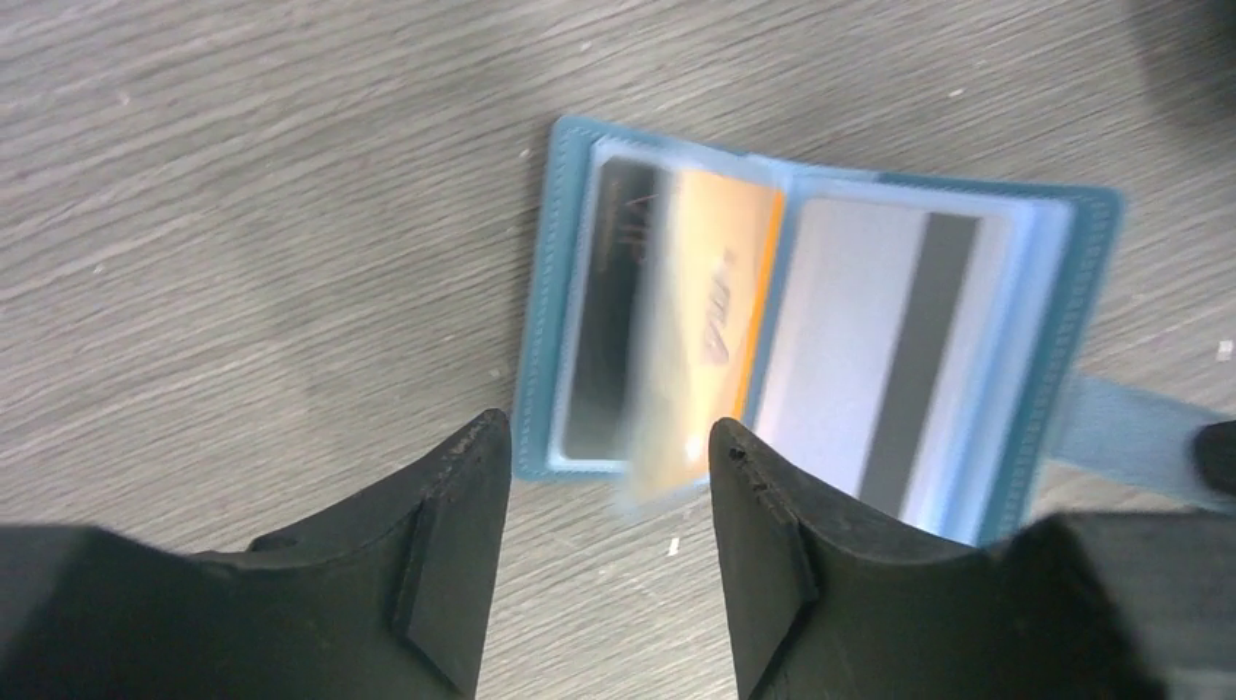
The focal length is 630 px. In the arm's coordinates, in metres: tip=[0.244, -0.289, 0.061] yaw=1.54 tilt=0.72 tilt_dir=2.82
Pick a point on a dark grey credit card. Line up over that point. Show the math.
Dark grey credit card: pixel (624, 215)
Going straight down, the gripper lands at: (591, 408)
Offset right in the picture ≈ 0.007 m
Offset up in the picture ≈ 0.050 m
Picture right, in the arm's axes = (cos(yaw), sin(yaw)) = (cos(1.54), sin(1.54)) = (0.031, 1.000)
Picture up, in the arm's axes = (-sin(yaw), cos(yaw)) = (-1.000, 0.031)
Move = offset right · picture right + offset up · picture up = 0.007 · (0.031, 1.000) + 0.050 · (-1.000, 0.031) = (-0.050, 0.009) m
Goal = tip + move = (0.244, -0.289) + (-0.050, 0.009) = (0.194, -0.280) m
Distance to move = √((-0.050)² + 0.009²) = 0.051 m
Lined up already (within 0.02 m)? 0.051 ≥ 0.02, so no
